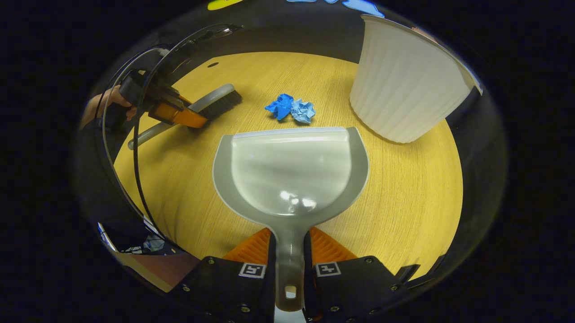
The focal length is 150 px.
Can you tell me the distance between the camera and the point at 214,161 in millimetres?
156

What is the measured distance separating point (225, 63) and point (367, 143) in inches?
21.31

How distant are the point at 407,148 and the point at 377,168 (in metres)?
0.096

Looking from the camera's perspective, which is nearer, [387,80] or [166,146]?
[387,80]

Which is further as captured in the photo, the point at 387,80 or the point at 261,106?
the point at 261,106

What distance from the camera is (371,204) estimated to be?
169mm

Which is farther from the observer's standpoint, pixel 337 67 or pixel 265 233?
pixel 337 67

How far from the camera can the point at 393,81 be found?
109mm

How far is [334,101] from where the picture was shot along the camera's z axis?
0.813 ft

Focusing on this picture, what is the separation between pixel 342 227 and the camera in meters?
0.161

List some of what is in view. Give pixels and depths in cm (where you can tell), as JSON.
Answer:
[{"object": "white ribbed garbage bin", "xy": [404, 89]}, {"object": "grey dustpan", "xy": [289, 170], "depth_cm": 17.6}, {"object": "crumpled blue paper trash", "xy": [287, 107], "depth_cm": 21.4}]

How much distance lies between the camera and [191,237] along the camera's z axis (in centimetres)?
16.2

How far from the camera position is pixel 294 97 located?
0.253 metres

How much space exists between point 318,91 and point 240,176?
0.795 ft

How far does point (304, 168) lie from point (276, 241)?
0.102 metres

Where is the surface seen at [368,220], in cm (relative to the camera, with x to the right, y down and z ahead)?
(10.8, 8.6, 16.0)

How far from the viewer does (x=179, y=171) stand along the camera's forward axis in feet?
0.673

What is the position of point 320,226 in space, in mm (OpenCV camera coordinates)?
(41, 89, 164)
